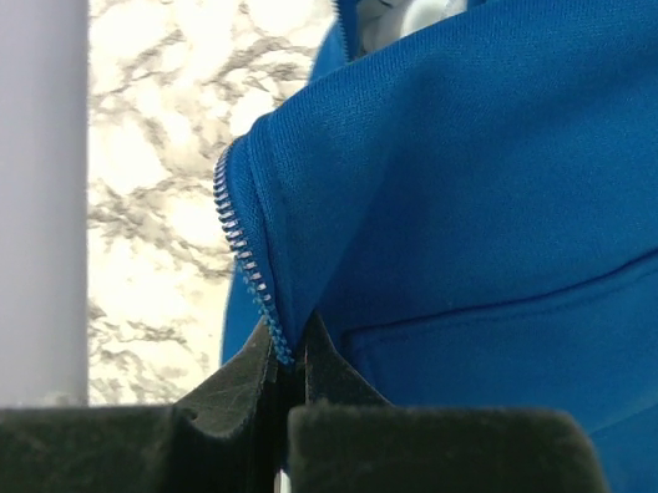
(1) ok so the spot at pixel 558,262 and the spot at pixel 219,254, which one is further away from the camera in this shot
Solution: The spot at pixel 219,254.
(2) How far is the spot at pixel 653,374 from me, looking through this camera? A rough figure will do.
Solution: ~8 in.
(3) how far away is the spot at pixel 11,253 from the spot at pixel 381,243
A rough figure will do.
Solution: ~23 in.
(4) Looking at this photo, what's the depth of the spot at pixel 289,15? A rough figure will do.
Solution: ~16 in.
